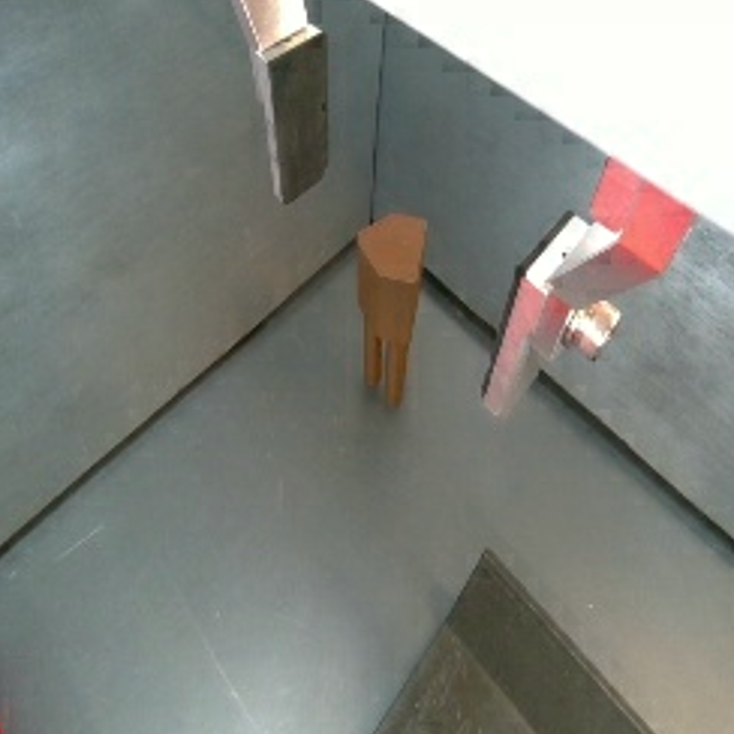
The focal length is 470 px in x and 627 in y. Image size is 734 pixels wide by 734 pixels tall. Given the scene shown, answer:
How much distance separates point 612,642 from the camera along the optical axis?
0.868 feet

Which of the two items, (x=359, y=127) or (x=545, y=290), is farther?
(x=359, y=127)

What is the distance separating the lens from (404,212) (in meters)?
0.393

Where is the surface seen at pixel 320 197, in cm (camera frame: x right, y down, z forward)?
(-3.8, -10.4, 38.1)

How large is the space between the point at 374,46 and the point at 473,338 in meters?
0.210

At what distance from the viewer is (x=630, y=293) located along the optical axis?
1.010ft

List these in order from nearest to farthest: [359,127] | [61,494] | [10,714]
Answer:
1. [10,714]
2. [61,494]
3. [359,127]

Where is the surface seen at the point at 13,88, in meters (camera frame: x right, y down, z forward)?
(-0.209, -0.124, 0.273)

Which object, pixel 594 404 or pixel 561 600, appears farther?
pixel 594 404

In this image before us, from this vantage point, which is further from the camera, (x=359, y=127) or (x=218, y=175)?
(x=359, y=127)

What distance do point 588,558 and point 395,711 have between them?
0.135m

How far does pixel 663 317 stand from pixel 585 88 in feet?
0.906

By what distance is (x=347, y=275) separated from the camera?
1.288 ft

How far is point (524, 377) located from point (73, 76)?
31.1 cm

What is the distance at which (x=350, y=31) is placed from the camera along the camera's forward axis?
0.390 m

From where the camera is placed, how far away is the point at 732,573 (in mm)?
283

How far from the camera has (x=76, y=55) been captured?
0.288 m

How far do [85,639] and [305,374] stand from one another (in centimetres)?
18.0

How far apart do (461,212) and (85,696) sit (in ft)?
1.108

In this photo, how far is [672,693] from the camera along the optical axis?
0.253 meters

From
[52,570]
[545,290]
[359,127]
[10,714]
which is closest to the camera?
[545,290]

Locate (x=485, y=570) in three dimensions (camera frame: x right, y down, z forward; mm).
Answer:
(62, 80, 248)

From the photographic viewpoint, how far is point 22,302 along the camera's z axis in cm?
27.9
